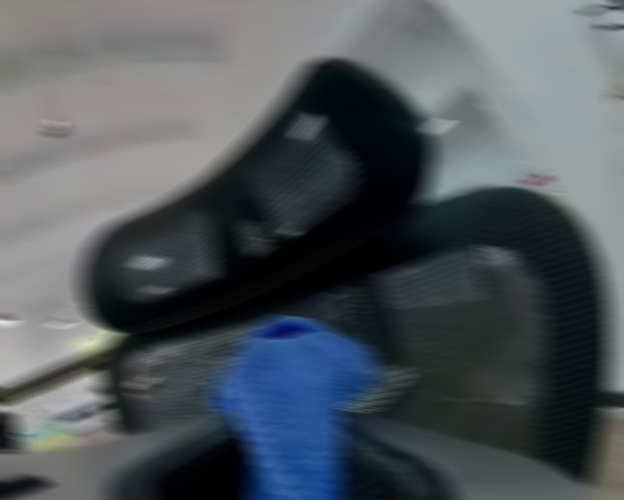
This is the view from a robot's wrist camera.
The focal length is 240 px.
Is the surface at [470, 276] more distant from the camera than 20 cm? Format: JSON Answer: {"estimate": false}
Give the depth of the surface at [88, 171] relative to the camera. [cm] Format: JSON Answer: {"estimate_cm": 268.9}
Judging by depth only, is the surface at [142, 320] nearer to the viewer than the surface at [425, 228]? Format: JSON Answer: {"estimate": false}
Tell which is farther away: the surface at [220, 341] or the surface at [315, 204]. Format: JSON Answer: {"estimate": "surface at [220, 341]"}
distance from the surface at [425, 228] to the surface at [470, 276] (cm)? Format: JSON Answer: {"estimate_cm": 4.5}
